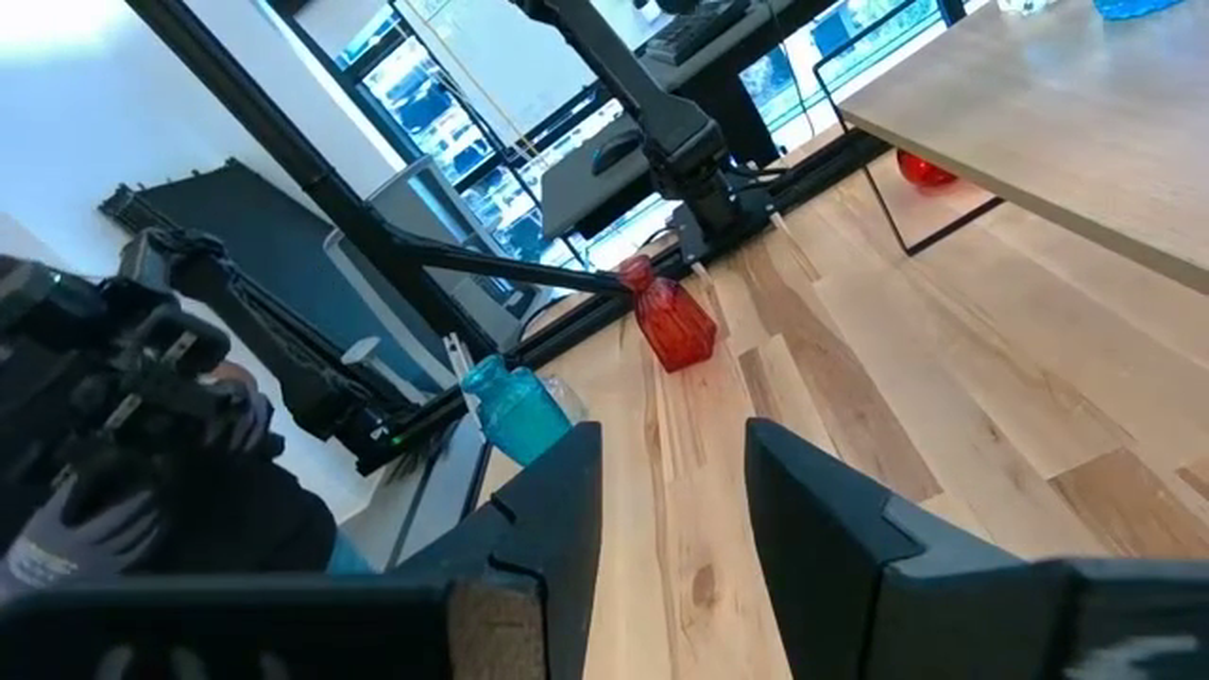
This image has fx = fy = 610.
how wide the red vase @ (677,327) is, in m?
0.059 m.
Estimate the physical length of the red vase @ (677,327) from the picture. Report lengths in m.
0.118 m.
